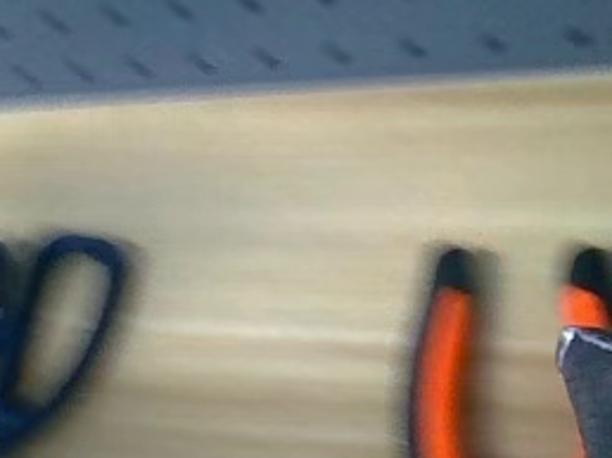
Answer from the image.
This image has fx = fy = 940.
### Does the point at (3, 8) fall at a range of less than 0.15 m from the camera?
No

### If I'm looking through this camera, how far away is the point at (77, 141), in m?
Around 0.350 m

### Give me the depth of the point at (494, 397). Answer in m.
Around 0.247 m

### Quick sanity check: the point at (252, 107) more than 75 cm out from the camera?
No

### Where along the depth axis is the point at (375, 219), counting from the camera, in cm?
Around 29.3 cm

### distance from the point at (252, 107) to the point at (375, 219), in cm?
Around 7.0 cm

